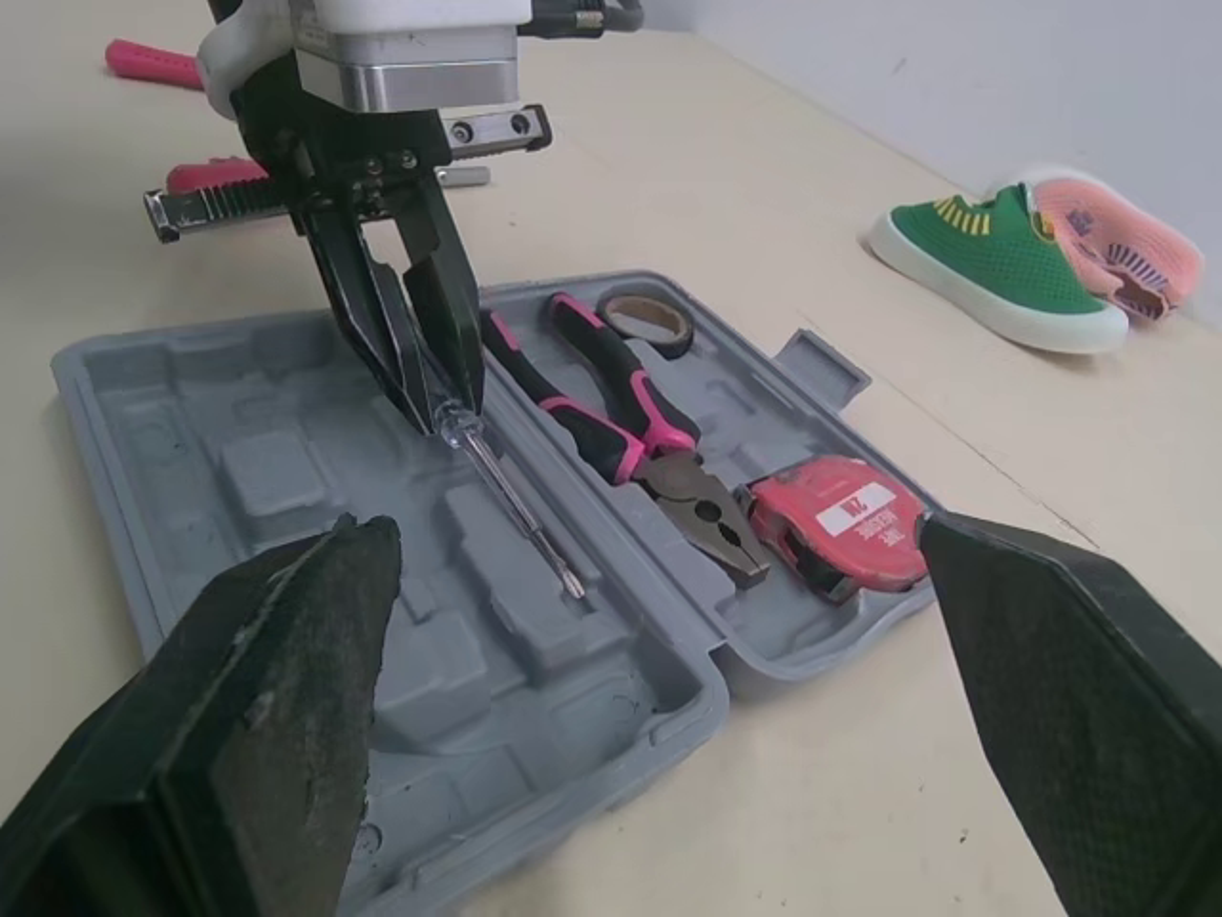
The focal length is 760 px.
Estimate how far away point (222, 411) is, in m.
0.231
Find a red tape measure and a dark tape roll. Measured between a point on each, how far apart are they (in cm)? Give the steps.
Red tape measure: pixel (839, 526), depth ≈ 24.6 cm
Dark tape roll: pixel (646, 316), depth ≈ 33.5 cm
Difference in the image plane ≈ 10.4 cm
Depth difference = 33.5 − 24.6 = 8.9 cm
Total distance = √(difference in the image plane² + depth difference²) = √(10.4² + 8.9²) = 13.7 cm
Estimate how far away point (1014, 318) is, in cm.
44.9
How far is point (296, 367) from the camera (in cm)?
25.4
